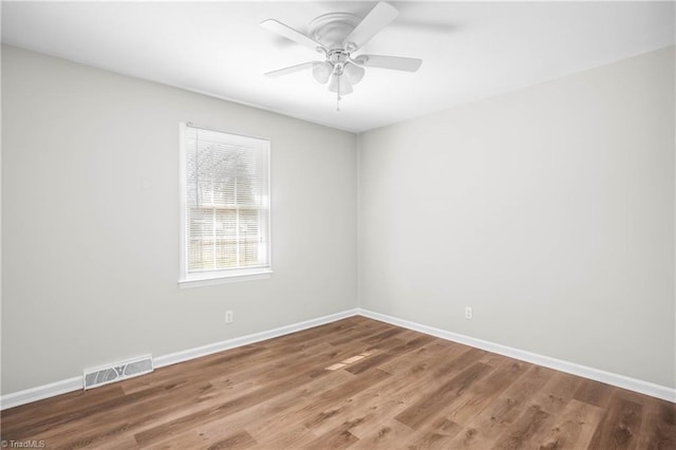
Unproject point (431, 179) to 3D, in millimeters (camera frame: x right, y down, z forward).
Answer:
(1087, -534, 3895)

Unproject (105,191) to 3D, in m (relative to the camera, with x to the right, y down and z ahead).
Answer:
(-1.91, -0.27, 2.74)

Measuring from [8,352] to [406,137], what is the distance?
4.12 metres

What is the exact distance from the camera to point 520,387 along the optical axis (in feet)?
8.62

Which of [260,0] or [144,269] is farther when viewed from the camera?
[144,269]

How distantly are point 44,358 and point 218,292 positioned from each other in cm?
136

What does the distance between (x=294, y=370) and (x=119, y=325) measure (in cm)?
151

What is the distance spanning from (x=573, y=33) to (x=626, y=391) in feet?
8.65

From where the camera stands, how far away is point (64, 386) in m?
2.54

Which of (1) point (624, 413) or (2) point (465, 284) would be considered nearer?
(1) point (624, 413)

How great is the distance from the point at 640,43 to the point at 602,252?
1551 millimetres

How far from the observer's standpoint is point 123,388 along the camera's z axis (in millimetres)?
2615

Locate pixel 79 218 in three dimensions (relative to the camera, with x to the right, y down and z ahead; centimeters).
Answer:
(-202, -5, 263)

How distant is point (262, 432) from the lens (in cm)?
207

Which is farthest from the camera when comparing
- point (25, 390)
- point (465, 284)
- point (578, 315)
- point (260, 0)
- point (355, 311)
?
point (355, 311)

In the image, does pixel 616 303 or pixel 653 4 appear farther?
pixel 616 303

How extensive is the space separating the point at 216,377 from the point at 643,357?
3342 mm

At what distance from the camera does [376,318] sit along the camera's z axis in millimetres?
4488

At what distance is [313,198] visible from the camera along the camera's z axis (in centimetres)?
422

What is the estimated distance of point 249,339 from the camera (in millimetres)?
3594

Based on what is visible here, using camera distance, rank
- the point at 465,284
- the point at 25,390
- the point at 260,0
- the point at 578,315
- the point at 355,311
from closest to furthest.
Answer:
the point at 260,0 → the point at 25,390 → the point at 578,315 → the point at 465,284 → the point at 355,311

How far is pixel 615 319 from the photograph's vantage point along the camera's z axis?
2.64 m

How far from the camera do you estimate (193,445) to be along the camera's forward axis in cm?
194
